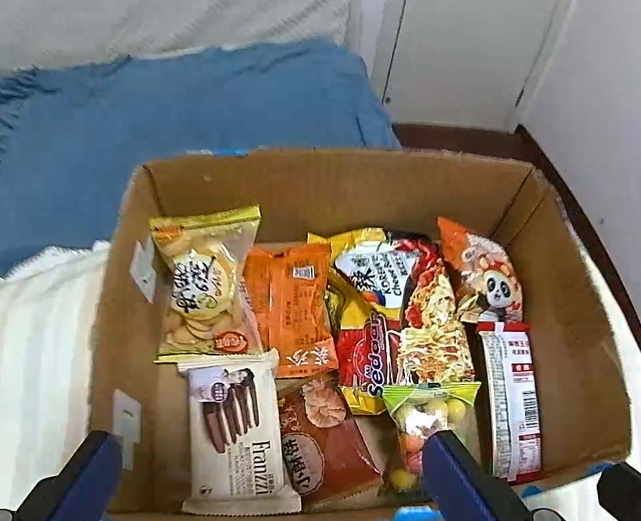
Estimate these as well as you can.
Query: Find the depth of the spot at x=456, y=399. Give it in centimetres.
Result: 28.0 cm.
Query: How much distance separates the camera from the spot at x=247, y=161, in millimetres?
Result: 307 mm.
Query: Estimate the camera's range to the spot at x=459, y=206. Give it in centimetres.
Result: 36.4 cm.
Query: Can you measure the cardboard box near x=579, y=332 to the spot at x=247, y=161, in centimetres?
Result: 28.9 cm.
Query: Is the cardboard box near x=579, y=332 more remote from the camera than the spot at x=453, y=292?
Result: No.
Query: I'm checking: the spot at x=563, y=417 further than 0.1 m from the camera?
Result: Yes.
